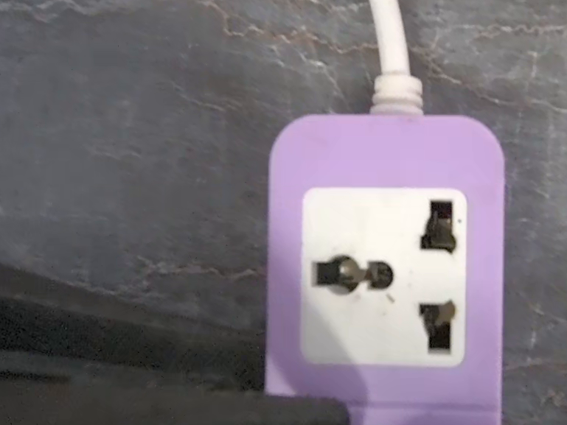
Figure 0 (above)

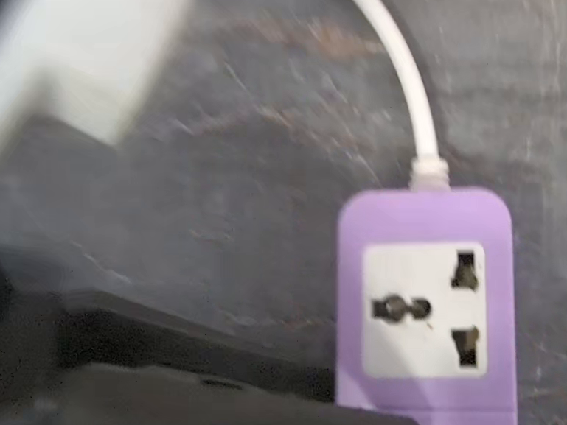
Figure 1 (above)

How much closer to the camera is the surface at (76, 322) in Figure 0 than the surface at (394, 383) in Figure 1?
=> 25 mm.
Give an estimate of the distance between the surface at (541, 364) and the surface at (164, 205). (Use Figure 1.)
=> Approximately 141 mm.
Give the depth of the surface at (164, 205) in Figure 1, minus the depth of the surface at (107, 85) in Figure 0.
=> 45 mm.
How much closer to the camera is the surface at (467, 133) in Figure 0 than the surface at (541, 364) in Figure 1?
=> 46 mm.
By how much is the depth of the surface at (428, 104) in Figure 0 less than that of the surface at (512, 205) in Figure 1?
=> 23 mm.
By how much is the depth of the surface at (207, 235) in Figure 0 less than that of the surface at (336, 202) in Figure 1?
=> 31 mm.
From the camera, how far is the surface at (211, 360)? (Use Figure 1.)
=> Approximately 139 mm.
